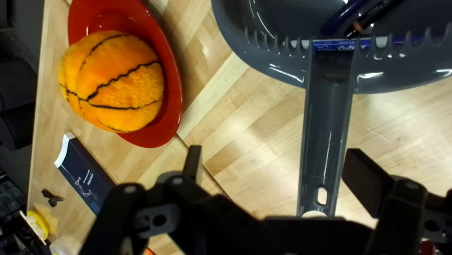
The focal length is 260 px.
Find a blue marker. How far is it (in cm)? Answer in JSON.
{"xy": [332, 45], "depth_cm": 17.5}
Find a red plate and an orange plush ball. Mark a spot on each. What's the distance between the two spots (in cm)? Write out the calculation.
Red plate: pixel (172, 102), depth ~ 37.1 cm
Orange plush ball: pixel (117, 88), depth ~ 31.1 cm
Difference in the image plane ~ 5.5 cm
Depth difference = 37.1 - 31.1 = 6.0 cm
Total distance = sqrt(difference in the image plane**2 + depth difference**2) = sqrt(5.5**2 + 6.0**2) = 8.1 cm
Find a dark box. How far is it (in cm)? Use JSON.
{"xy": [84, 173], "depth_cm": 67.1}
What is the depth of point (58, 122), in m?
0.688
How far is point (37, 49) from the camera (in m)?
2.706
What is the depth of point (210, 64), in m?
0.325
